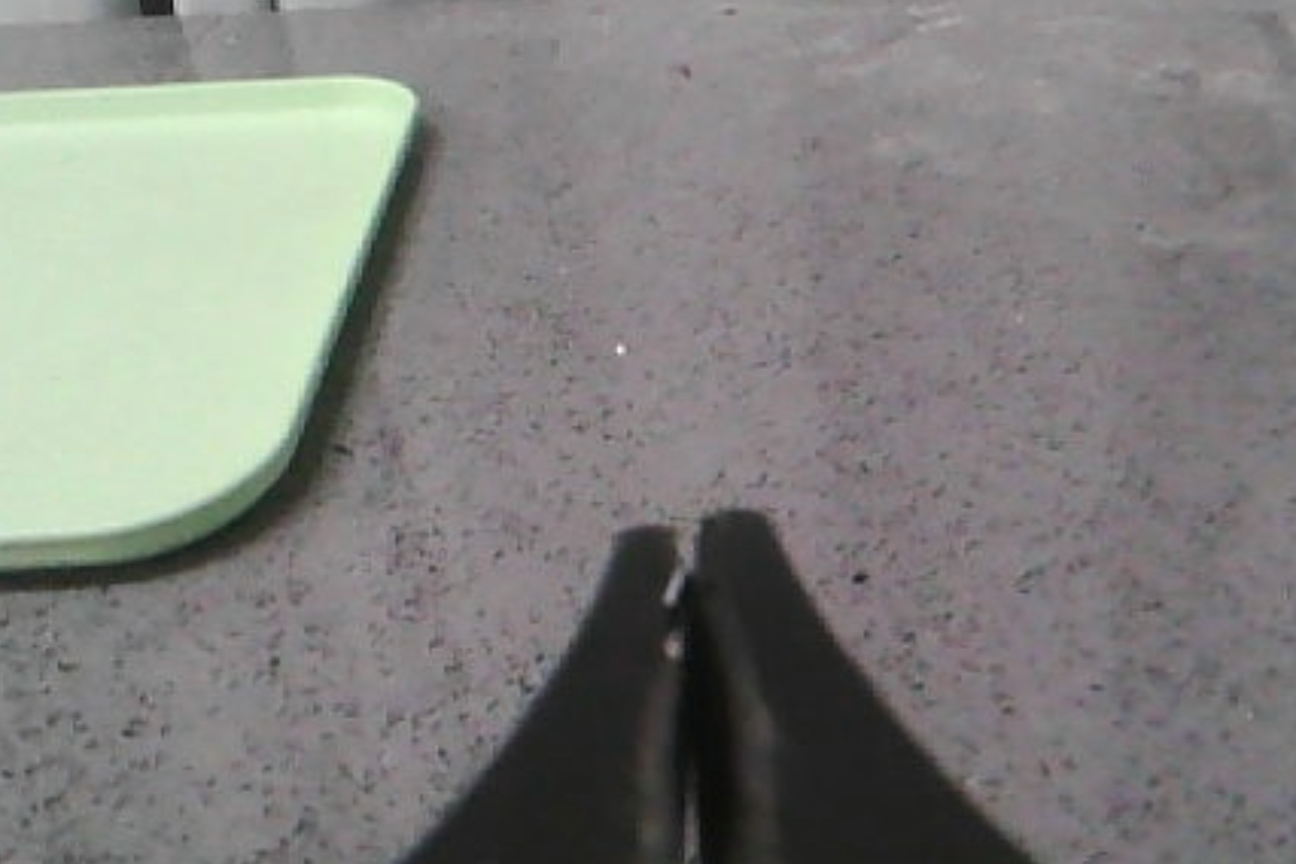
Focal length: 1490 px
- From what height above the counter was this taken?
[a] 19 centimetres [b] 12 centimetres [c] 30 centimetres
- a
